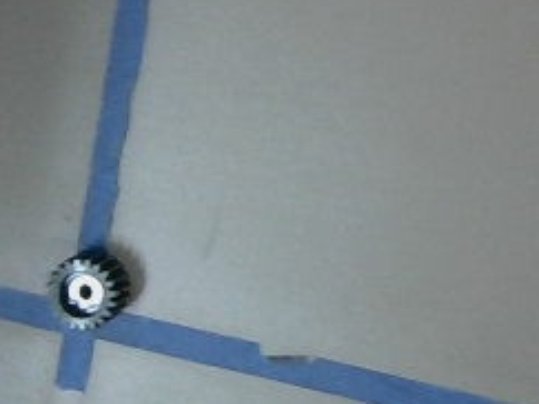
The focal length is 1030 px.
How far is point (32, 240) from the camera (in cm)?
30.7
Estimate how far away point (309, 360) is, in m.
0.298
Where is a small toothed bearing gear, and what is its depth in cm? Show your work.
Location: (87, 280)
Edges: (58, 306), (124, 269)
Size in pixels = √((124 - 58)² + (306 - 269)²) = 76 px
Physical size ≈ 2.2 cm
Depth = focal length × physical size / size in pixels = 1030 × 2.2 / 76 = 29.8 cm
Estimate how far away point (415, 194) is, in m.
0.287
